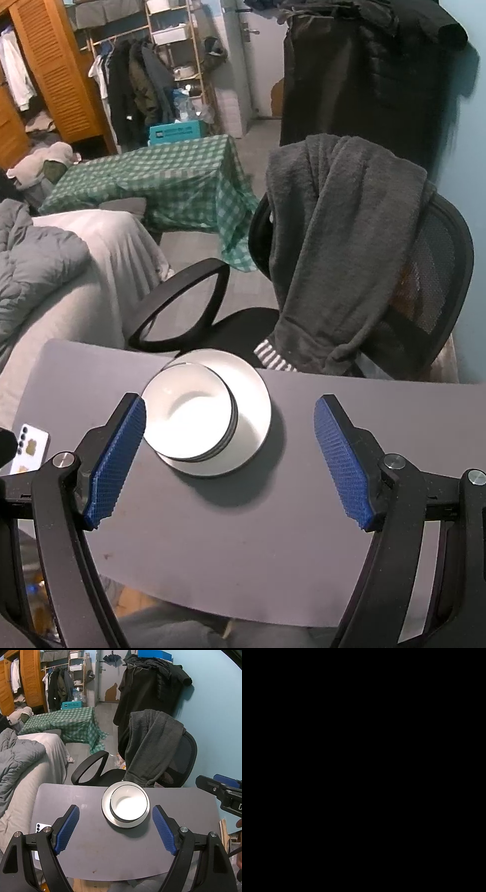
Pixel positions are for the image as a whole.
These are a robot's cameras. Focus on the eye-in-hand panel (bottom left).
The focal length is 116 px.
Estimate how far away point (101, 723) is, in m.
1.842
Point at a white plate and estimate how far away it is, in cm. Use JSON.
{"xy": [105, 808], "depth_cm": 37.3}
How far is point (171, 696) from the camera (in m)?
0.701
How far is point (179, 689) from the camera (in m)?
0.625
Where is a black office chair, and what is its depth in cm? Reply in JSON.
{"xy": [185, 760], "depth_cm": 50.2}
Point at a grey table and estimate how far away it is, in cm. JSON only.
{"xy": [116, 858], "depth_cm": 32.3}
